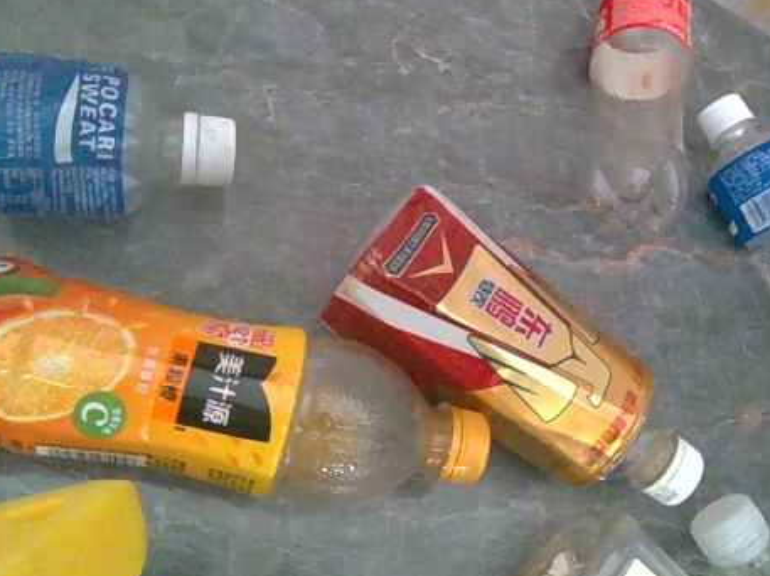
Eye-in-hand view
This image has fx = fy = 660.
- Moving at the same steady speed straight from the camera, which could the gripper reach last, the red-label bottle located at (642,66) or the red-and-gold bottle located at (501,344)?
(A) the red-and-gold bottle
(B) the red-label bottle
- B
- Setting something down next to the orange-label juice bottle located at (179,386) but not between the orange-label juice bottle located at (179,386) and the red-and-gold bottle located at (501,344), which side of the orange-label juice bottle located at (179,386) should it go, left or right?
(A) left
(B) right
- A
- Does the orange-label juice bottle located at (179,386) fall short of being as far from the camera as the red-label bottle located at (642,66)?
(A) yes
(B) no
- A
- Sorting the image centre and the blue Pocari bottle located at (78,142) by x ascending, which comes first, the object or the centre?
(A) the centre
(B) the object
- B
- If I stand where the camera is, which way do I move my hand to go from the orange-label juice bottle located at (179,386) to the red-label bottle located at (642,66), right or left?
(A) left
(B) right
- B
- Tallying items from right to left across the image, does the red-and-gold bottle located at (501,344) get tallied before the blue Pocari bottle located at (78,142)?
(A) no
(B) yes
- B
